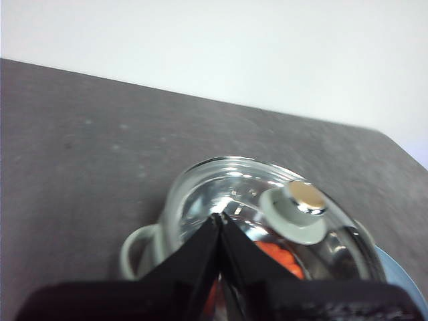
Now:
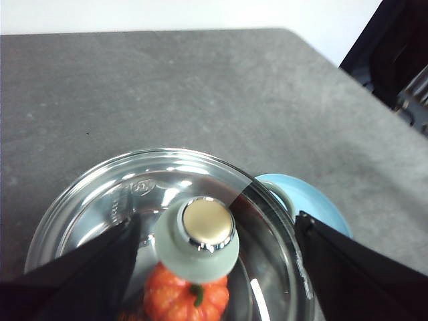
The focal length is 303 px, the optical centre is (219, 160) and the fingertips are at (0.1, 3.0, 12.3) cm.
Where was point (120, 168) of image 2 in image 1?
[229, 167]
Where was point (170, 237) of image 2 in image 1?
[273, 206]
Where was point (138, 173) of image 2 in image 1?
[244, 175]
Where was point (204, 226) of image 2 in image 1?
[304, 196]
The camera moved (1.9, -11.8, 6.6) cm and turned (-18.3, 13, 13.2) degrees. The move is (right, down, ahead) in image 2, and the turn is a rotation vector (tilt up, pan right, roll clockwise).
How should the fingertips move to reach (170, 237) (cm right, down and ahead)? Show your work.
Match in image 1: (273, 206)
Lens distortion: small
Without the rotation = (273, 206) rotated by (18.3, -13, -13.2) degrees = (202, 103)
Shift in y = 103 - 237 = -134 px
Pixels from centre = 103 - 160 = -57 px
Depth = (focal length × move down - pixels from centre × move ahead) / shift = (303 × (-11.8) - (-57) × 6.6) / (-134) = (-3575.4 - (-376.2)) / (-134) = -3199.2 / (-134) = 23.9 cm
Right of the camera = (x - centre x) × depth / focal length = (170 - 219) × 23.9 / 303 = -3.9 cm
Down from the camera = (y - centre y) × depth / focal length = (237 - 160) × 23.9 / 303 = 6.1 cm
From the fingertips = (right, down, depth) - fingertips = (-3.9, 6.1, 23.9) - (0.1, 3.0, 12.3) = (-4.0, 3.1, 11.6) cm
Would the fingertips close on that exact spot? no
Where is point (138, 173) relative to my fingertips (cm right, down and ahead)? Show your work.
Match in image 1: (244, 175)
Lens distortion: small
Without the rotation = (244, 175) rotated by (18.3, -13, -13.2) degrees = (166, 78)
Shift in y = 78 - 173 = -95 px
Pixels from centre = 78 - 160 = -82 px
Depth = (focal length × move down - pixels from centre × move ahead) / shift = (303 × (-11.8) - (-82) × 6.6) / (-95) = (-3575.4 - (-541.2)) / (-95) = -3034.2 / (-95) = 31.9 cm
Right of the camera = (x - centre x) × depth / focal length = (138 - 219) × 31.9 / 303 = -8.5 cm
Down from the camera = (y - centre y) × depth / focal length = (173 - 160) × 31.9 / 303 = 1.4 cm
From the fingertips = (right, down, depth) - fingertips = (-8.5, 1.4, 31.9) - (0.1, 3.0, 12.3) = (-8.6, -1.6, 19.6) cm
Would the fingertips close on that exact spot? no
